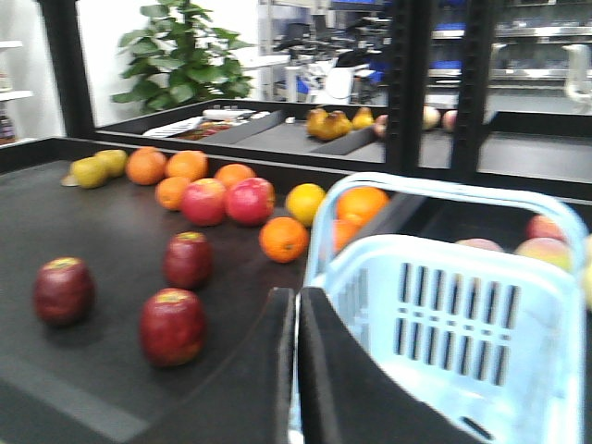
Scanning the photo from top to bottom, which of the handle or the dark apple would you reach first?
Options: the handle | the dark apple

the handle

Which direction, right or left, must x grow across the image so that the dark apple gets a smaller x than the handle?
Options: left | right

right

Relative to the handle, does the gripper go away from or toward it when sliding slightly right in the camera's view?
Options: away from | toward

toward

Are both of these false from the camera's view: 'the dark apple is left of the gripper' and 'the gripper is right of the dark apple'?
Options: no | yes

no

